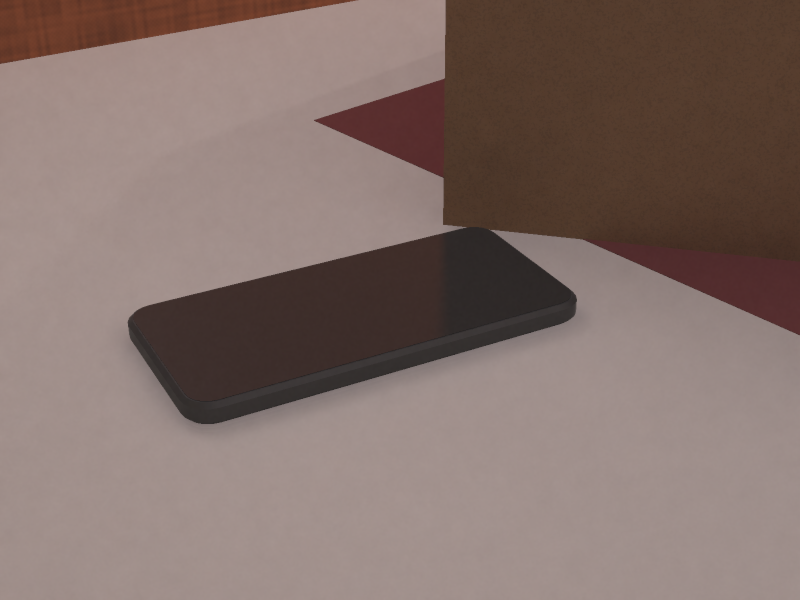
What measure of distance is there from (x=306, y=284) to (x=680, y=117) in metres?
0.150

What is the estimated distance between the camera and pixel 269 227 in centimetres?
51.9

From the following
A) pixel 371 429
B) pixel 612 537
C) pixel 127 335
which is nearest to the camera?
pixel 612 537

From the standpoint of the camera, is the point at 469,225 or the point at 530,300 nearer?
the point at 530,300

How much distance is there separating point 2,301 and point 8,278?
1.8cm

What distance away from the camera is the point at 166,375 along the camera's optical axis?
41.0cm

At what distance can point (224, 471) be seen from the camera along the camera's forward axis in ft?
1.242

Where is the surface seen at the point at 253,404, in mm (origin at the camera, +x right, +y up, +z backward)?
(-45, -32, -401)

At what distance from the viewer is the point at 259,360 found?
0.416 metres

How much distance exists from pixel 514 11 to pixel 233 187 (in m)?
0.150

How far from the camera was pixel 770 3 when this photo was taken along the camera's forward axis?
1.468 feet

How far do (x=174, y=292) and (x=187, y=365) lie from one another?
65mm

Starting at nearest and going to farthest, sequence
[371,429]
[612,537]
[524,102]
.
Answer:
1. [612,537]
2. [371,429]
3. [524,102]

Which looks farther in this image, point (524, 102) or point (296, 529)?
point (524, 102)

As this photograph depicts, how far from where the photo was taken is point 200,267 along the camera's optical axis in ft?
1.607

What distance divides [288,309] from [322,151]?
15.8 cm

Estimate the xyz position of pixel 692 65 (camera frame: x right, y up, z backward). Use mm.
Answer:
(105, 84, -464)

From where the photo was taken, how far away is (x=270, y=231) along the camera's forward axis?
0.516 meters

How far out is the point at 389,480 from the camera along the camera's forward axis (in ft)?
1.229

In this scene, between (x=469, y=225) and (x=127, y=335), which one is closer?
(x=127, y=335)

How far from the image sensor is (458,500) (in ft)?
1.202

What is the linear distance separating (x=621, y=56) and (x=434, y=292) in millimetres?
110

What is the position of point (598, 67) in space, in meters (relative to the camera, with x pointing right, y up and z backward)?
(0.072, 0.085, -0.473)
